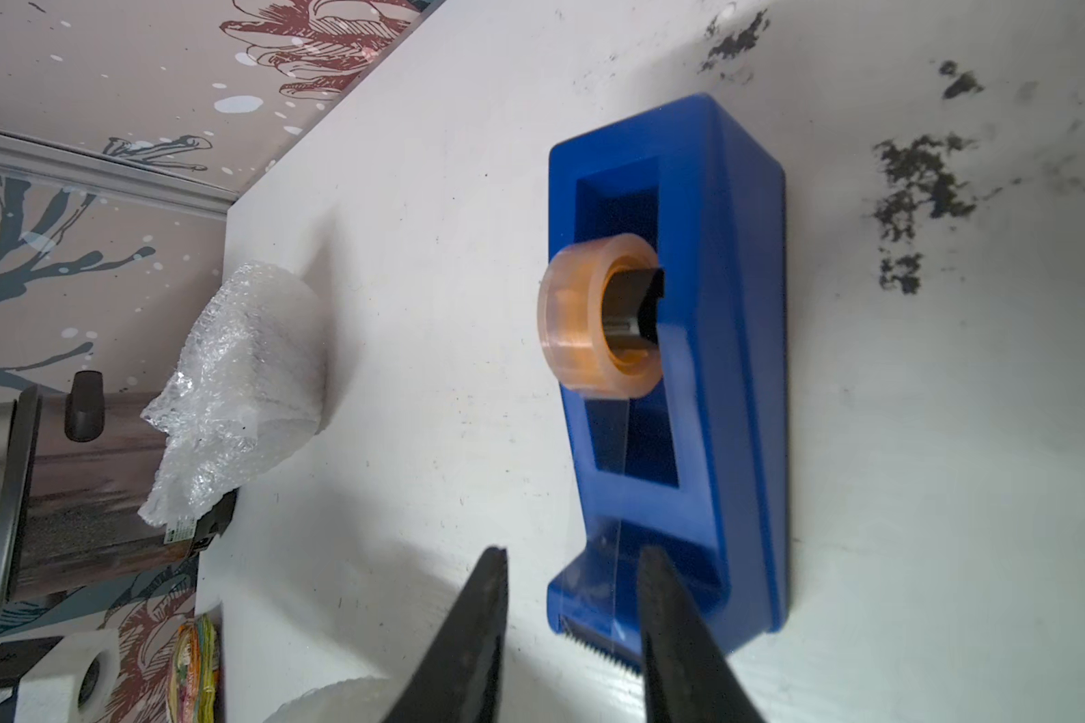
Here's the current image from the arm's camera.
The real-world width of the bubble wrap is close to 11 cm.
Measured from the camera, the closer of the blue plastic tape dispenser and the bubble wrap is the blue plastic tape dispenser.
